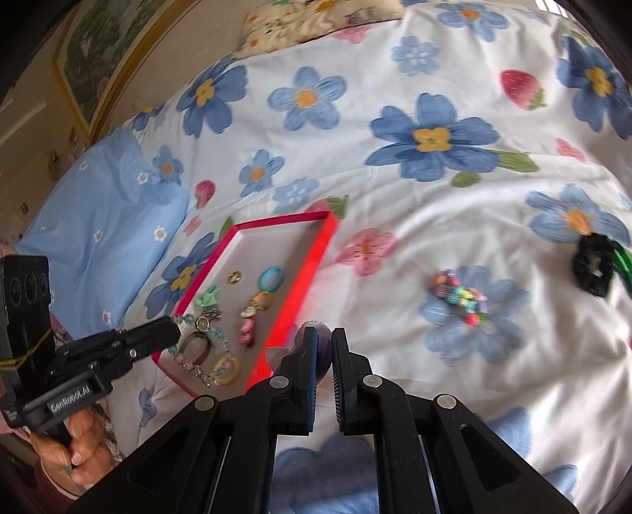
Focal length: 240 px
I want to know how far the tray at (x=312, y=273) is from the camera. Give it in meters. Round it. approx. 0.29 m
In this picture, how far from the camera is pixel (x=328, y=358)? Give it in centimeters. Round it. approx. 12 cm
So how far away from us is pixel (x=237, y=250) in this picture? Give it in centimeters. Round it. approx. 42 cm
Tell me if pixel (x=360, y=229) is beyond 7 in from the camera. yes
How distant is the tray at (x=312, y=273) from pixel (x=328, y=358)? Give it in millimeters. approx. 180 mm
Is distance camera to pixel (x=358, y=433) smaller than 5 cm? no
